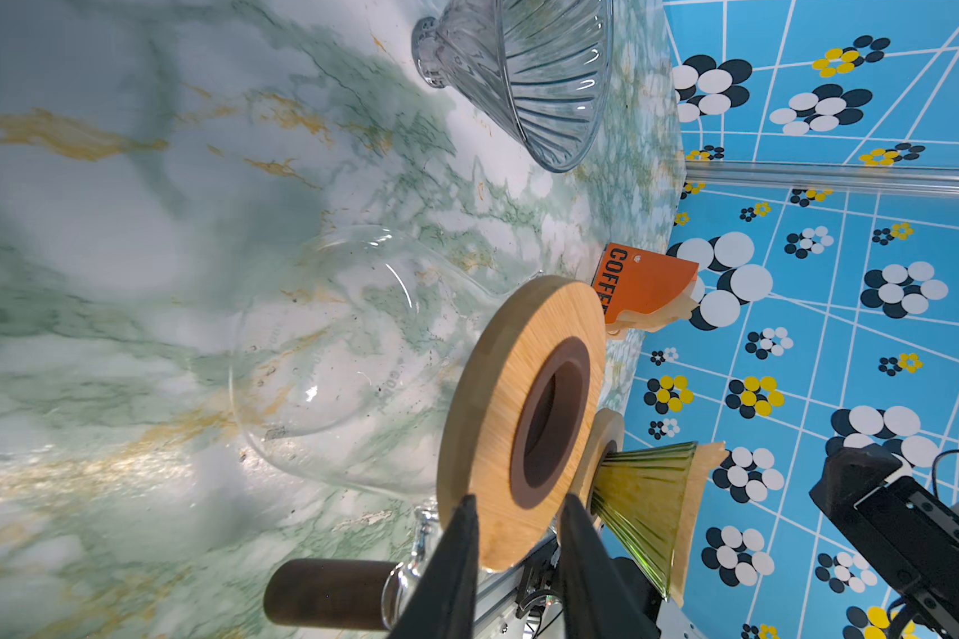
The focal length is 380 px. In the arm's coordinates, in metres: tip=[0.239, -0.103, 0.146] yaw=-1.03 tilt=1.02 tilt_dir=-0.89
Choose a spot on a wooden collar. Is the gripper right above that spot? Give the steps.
Wooden collar: pixel (494, 451)
Going straight down, the gripper lands at: (452, 480)
Error right in the image ≈ 0.012 m
Error up in the image ≈ 0.003 m
Image right, in the arm's axes = (cos(yaw), sin(yaw)) = (cos(-1.03), sin(-1.03)) = (0.515, -0.857)
Image up, in the arm's axes = (-sin(yaw), cos(yaw)) = (0.857, 0.515)
Move = error right × image right + error up × image up = 0.012 × (0.515, -0.857) + 0.003 × (0.857, 0.515) = (0.009, -0.009) m
Goal = tip + move = (0.239, -0.103) + (0.009, -0.009) = (0.248, -0.112) m
Length of the move = √(0.009² + (-0.009)²) = 0.013 m
Lined up (within 0.02 m)? 0.013 < 0.02, so yes
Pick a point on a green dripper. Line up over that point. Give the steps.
Green dripper: pixel (639, 499)
Going straight down, the gripper lands at: (452, 480)
Error right in the image ≈ 0.140 m
Error up in the image ≈ -0.115 m
Image right, in the arm's axes = (cos(yaw), sin(yaw)) = (cos(-1.03), sin(-1.03)) = (0.515, -0.857)
Image up, in the arm's axes = (-sin(yaw), cos(yaw)) = (0.857, 0.515)
Move = error right × image right + error up × image up = 0.140 × (0.515, -0.857) + (-0.115) × (0.857, 0.515) = (-0.026, -0.179) m
Goal = tip + move = (0.239, -0.103) + (-0.026, -0.179) = (0.213, -0.282) m
Length of the move = √((-0.026)² + (-0.179)²) = 0.181 m
Lined up already (within 0.02 m)? 0.181 ≥ 0.02, so no
